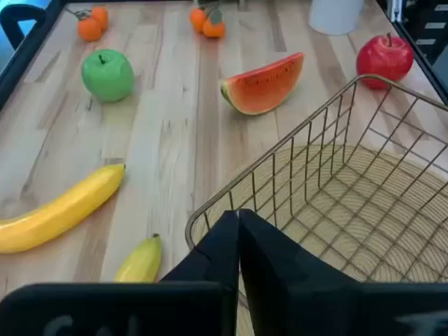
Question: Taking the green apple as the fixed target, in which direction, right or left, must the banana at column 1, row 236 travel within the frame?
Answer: right

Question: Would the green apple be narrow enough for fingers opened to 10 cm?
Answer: yes

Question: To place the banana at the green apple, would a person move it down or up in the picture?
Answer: up

